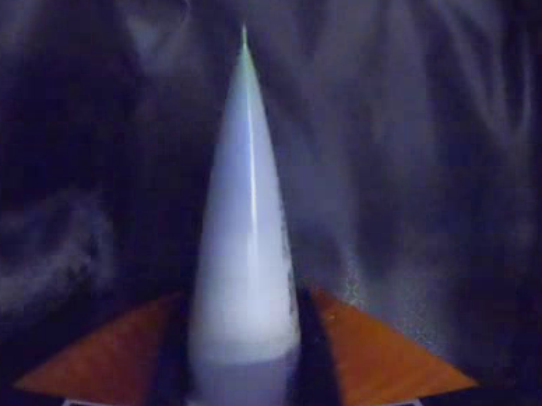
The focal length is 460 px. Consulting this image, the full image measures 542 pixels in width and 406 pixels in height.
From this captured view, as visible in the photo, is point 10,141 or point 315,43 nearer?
point 10,141

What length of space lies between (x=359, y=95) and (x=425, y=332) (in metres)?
0.118

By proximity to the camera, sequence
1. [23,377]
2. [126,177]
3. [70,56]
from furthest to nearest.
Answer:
[126,177] > [70,56] > [23,377]

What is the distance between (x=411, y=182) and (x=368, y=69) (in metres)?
0.058

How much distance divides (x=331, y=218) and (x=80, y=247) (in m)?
0.093

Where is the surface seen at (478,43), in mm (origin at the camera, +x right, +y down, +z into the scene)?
(102, -80, 185)

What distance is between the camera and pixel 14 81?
101 mm

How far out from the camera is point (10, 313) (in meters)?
0.103

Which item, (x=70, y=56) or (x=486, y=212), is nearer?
(x=70, y=56)

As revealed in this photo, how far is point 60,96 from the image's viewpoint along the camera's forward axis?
0.396ft

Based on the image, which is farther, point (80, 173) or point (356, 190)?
point (356, 190)

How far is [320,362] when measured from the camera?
0.359ft

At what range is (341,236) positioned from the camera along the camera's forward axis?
173mm

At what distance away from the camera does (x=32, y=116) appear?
0.109m

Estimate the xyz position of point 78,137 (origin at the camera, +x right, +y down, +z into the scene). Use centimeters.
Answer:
(-6.2, -2.2, 13.3)

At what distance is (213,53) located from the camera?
6.72 inches

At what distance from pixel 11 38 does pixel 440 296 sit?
0.188 m

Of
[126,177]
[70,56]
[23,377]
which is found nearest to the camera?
[23,377]

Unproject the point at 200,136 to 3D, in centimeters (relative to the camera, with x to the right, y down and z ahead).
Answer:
(-2.7, -2.9, 16.7)

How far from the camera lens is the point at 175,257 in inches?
6.22

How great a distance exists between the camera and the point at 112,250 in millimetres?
151

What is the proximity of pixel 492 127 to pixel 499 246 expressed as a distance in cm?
6.1

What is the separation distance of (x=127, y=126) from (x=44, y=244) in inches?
2.54
